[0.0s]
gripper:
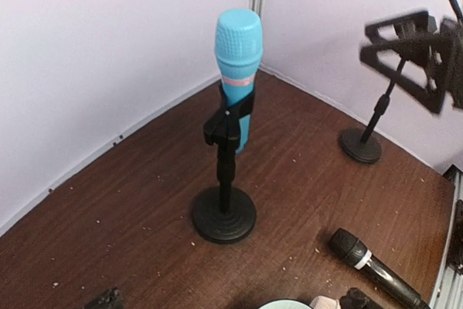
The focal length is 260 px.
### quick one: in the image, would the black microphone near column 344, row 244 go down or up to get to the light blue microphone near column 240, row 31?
Up.

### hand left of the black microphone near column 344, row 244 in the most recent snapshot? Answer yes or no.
Yes.

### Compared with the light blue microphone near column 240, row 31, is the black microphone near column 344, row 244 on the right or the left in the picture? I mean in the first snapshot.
Right.

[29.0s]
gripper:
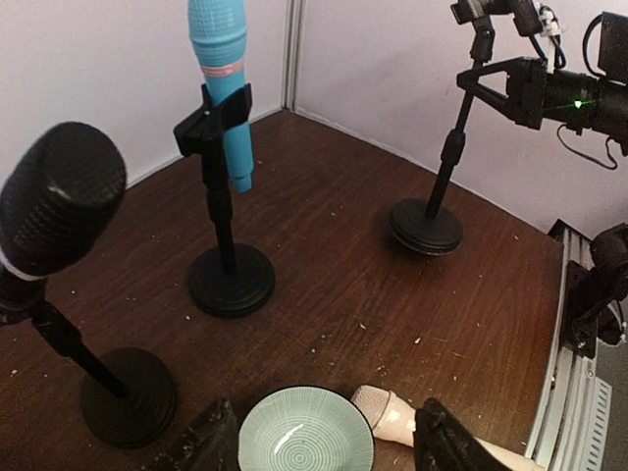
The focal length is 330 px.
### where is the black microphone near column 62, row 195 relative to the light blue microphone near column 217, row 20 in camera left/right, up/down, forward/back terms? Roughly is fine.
Left 0 inches, down 6 inches, back 4 inches.

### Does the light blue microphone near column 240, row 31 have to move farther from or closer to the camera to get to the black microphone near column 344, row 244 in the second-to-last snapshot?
Farther.

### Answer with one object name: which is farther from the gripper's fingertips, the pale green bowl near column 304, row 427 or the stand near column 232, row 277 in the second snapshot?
The stand.

